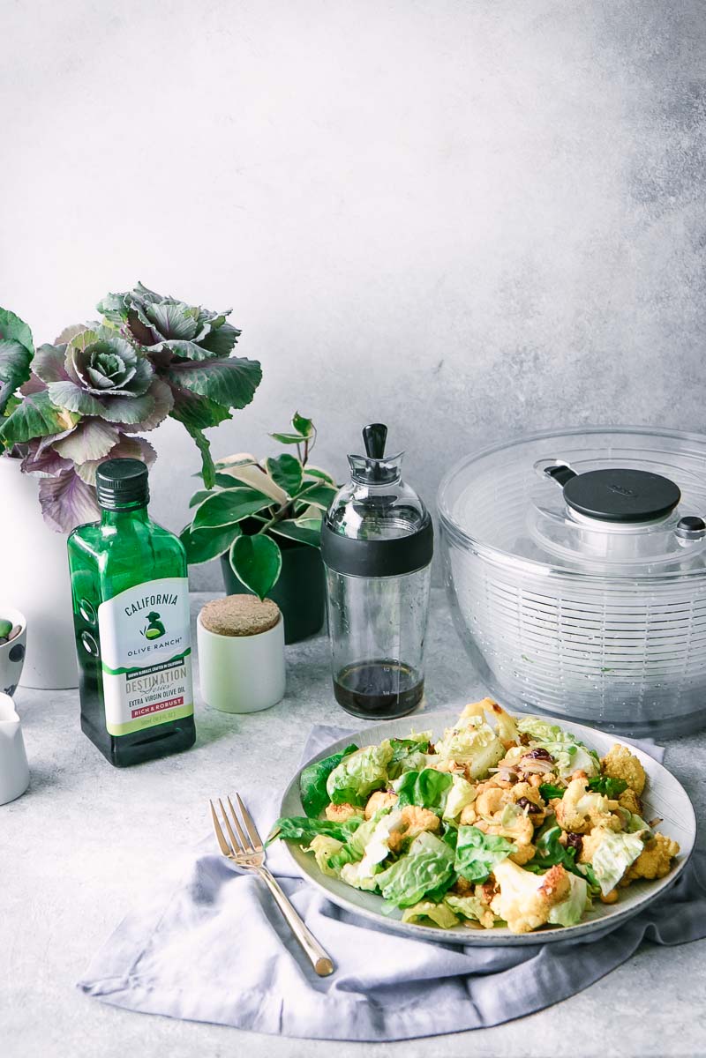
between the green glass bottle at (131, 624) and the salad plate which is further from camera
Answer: the green glass bottle
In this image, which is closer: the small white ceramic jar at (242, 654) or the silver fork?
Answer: the silver fork
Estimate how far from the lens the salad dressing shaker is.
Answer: 1.34 metres
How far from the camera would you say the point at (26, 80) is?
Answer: 1.39 metres
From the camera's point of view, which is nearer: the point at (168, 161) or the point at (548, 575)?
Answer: the point at (548, 575)
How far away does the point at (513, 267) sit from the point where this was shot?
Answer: 1.39 metres
